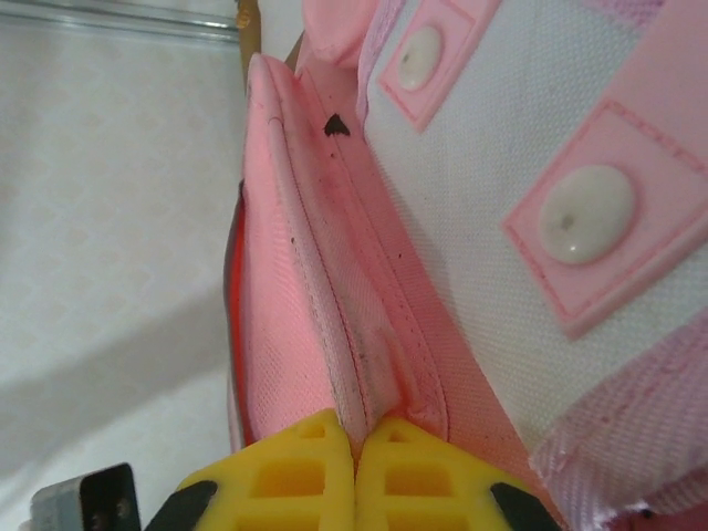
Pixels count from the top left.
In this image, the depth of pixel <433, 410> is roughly 9.5 cm.
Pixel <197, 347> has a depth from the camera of 69.4 cm.
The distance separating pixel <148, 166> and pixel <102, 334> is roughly 26.0 cm.
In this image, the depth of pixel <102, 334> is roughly 63.1 cm.
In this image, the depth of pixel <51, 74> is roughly 60.2 cm.
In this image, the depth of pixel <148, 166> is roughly 66.2 cm.
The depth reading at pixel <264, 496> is 6.5 cm.
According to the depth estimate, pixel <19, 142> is 58.5 cm from the camera.
